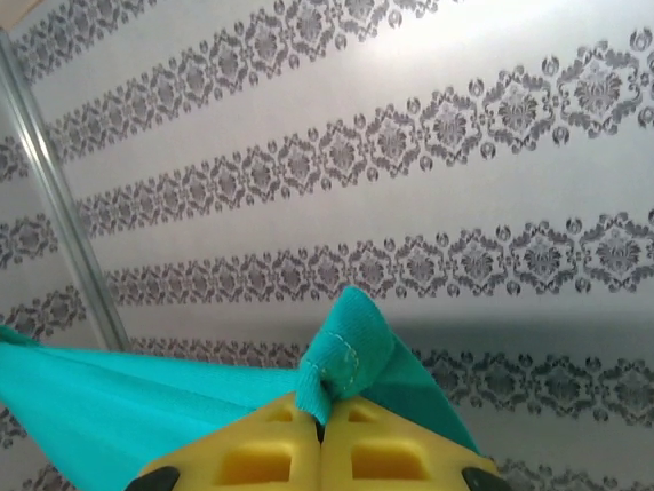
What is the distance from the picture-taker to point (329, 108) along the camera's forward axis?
0.474m

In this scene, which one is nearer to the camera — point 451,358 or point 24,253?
point 451,358

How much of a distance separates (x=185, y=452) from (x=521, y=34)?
39.9 cm

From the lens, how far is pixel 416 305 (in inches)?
19.60

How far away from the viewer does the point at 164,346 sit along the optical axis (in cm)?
79.4

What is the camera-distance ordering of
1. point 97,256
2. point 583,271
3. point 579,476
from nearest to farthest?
point 583,271 < point 579,476 < point 97,256

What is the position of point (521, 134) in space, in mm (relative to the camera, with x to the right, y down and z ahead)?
(167, -95, 387)

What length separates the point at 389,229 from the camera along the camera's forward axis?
0.484 meters

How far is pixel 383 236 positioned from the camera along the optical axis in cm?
49.1

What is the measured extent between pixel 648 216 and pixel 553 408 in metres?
0.210

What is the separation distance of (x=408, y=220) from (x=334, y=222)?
91mm

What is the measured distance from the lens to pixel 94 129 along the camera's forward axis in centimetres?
69.3

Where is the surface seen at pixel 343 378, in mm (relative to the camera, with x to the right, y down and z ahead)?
(3, 25, 83)

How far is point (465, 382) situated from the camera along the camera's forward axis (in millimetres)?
497

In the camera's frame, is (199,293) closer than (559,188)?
No

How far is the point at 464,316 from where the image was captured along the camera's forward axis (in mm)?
472

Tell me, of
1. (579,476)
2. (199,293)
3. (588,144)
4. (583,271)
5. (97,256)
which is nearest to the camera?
(588,144)

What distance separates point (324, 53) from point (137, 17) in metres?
0.285

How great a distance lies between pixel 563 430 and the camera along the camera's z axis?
0.455 m

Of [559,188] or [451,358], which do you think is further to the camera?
[451,358]

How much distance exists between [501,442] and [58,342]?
723 mm

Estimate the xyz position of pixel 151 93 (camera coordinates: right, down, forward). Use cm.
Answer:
(-23.8, -20.6, 60.4)

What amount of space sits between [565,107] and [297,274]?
346mm
